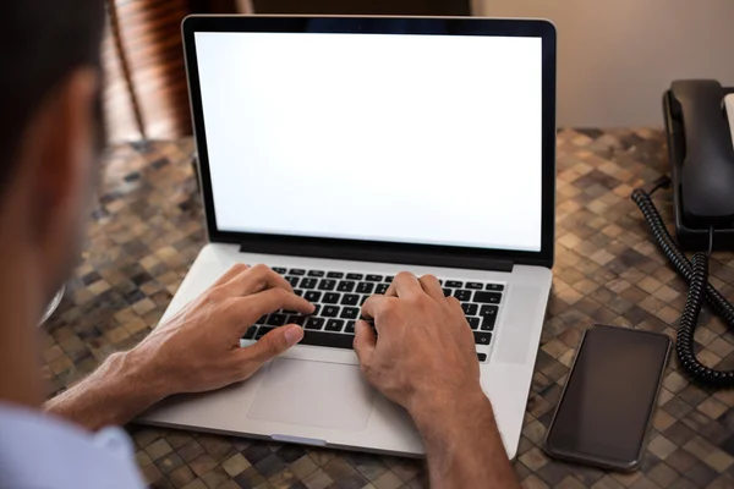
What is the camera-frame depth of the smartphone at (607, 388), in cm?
98.8
